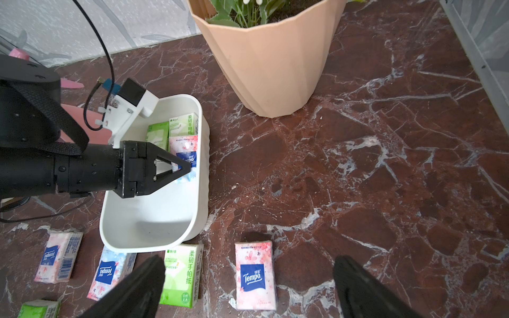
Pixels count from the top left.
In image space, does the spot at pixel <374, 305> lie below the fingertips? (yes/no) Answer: Yes.
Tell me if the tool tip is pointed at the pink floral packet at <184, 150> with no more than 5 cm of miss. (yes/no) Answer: No.
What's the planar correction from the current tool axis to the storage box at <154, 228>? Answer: Left: 171 mm, down: 158 mm.
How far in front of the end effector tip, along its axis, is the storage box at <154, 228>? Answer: About 172 mm.
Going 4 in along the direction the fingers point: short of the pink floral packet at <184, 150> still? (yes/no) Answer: Yes.
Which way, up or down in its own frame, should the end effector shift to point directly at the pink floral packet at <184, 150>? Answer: Down.
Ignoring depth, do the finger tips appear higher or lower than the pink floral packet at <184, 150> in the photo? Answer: Lower.
